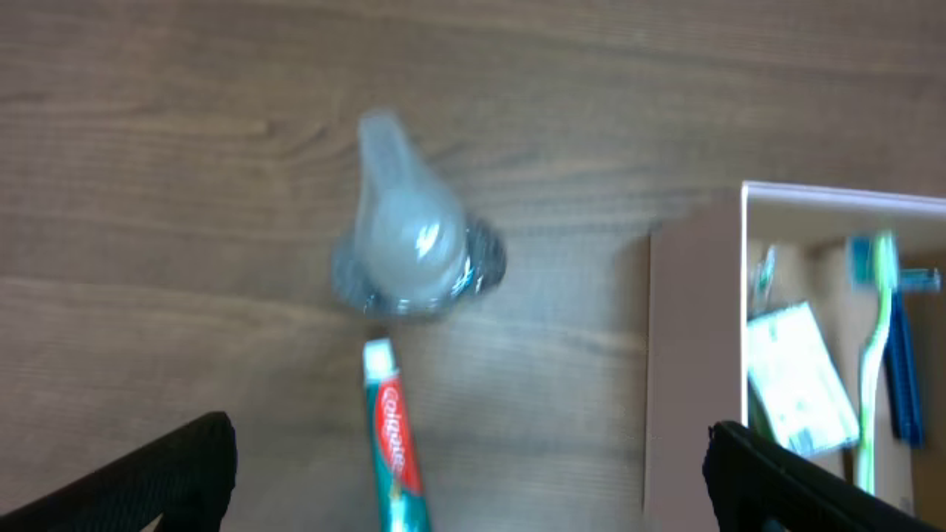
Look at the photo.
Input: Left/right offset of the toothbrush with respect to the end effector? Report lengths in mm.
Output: 243 to the right
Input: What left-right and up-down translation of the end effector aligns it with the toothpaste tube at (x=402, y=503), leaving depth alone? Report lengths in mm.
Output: 42 to the left / 176 down
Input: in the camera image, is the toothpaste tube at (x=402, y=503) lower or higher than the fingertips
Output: lower
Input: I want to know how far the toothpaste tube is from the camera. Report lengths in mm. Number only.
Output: 282
